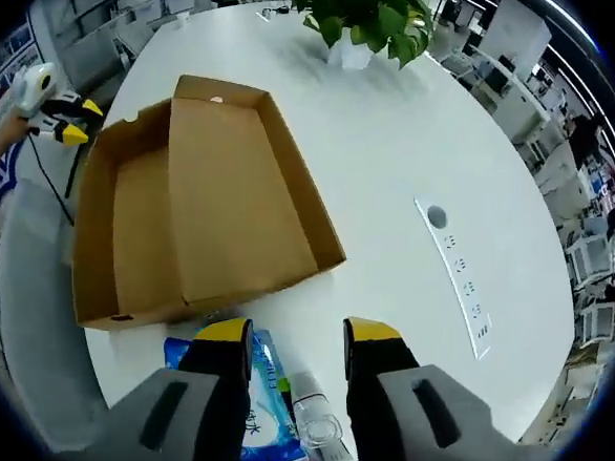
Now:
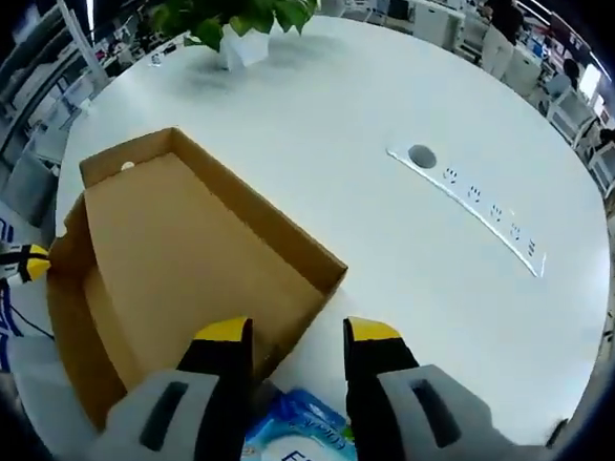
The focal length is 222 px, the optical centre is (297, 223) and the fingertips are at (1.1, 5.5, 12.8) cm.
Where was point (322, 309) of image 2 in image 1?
[310, 277]
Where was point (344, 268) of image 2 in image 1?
[344, 258]
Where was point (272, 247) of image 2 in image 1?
[301, 219]
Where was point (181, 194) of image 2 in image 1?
[251, 147]
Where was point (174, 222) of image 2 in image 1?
[239, 164]
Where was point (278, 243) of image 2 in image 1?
[306, 220]
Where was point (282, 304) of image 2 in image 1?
[289, 262]
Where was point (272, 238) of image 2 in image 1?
[303, 214]
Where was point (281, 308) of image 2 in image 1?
[287, 264]
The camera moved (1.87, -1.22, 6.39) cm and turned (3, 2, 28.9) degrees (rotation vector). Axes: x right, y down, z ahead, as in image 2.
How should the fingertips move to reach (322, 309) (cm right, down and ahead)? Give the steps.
Same point in image 1: (310, 277)
Lens distortion: too large to triangulate
Depth ≈ 15.8 cm
Right of the camera ≈ 1.9 cm
Down from the camera ≈ 6.5 cm
Offset = (right, down, depth) − fingertips = (1.9, 6.5, 15.8) − (1.1, 5.5, 12.8) = (0.8, 1.0, 3.0) cm
Would closing now pinch that exact spot? no
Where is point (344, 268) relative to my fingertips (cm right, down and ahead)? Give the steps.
Same point in image 1: (344, 258)
Lens distortion: small
Corrected for the turn = (344, 258) rotated by (-3, -2, -28.9) degrees = (350, 244)
Disparity in y = 244 − 268 = -24 px
Pixels from centre = 244 − 223 = 21 px
Depth = (focal length × move down − pixels from centre × move ahead) / disparity = (222 × (-1.22) − 21 × 6.39) / (-24) = (-270.84 − 134.19) / (-24) = -405.03 / (-24) = 16.9 cm
Right of the camera = (x − centre x) × depth / focal length = (344 − 297) × 16.9 / 222 = 3.6 cm
Down from the camera = (y − centre y) × depth / focal length = (268 − 223) × 16.9 / 222 = 3.4 cm
Offset = (right, down, depth) − fingertips = (3.6, 3.4, 16.9) − (1.1, 5.5, 12.8) = (2.5, -2.1, 4.1) cm
Would closing now pinch that exact spot? no
